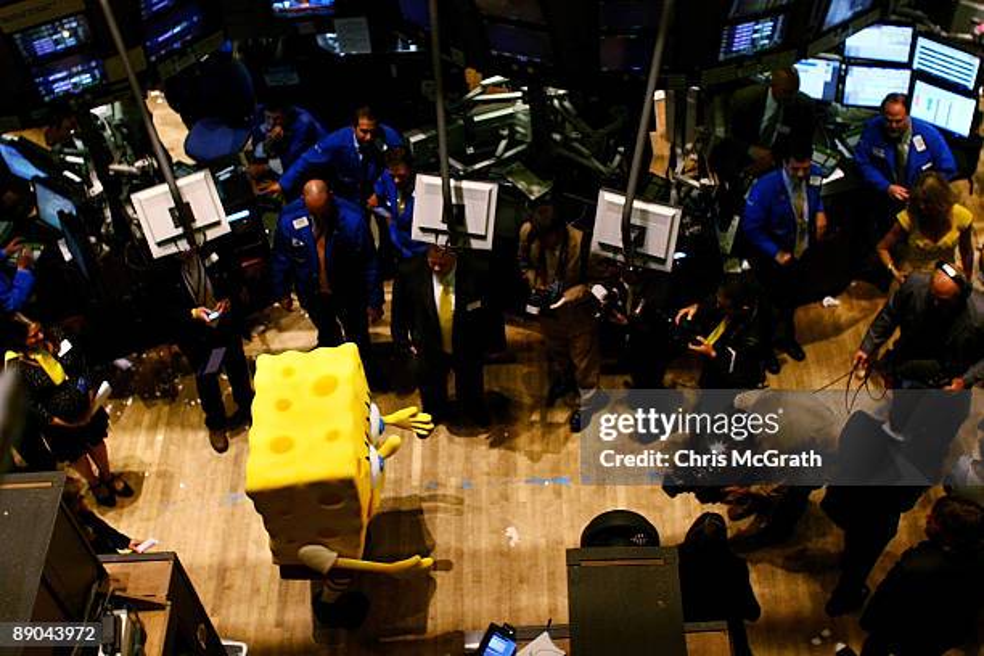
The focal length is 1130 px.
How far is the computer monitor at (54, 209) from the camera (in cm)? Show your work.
Edge pixels: (33, 188), (76, 213)
Real size ≈ 29.6 cm
Apparent size = √((76 - 33)² + (213 - 188)²) = 50 px
Distance = focal length · real size / apparent size = 1130 · 29.6 / 50 = 669.0 cm
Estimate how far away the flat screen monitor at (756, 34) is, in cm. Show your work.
Edge pixels: (720, 44), (783, 31)
Real size ≈ 32.2 cm
Apparent size = √((783 - 720)² + (44 - 31)²) = 64 px
Distance = focal length · real size / apparent size = 1130 · 32.2 / 64 = 568.5 cm
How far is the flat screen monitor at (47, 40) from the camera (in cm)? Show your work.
Edge pixels: (19, 50), (88, 27)
Real size ≈ 37.5 cm
Apparent size = √((88 - 19)² + (50 - 27)²) = 73 px
Distance = focal length · real size / apparent size = 1130 · 37.5 / 73 = 580.5 cm
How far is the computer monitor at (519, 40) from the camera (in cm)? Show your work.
Edge pixels: (487, 36), (550, 49)
Real size ≈ 33.5 cm
Apparent size = √((550 - 487)² + (49 - 36)²) = 64 px
Distance = focal length · real size / apparent size = 1130 · 33.5 / 64 = 591.5 cm
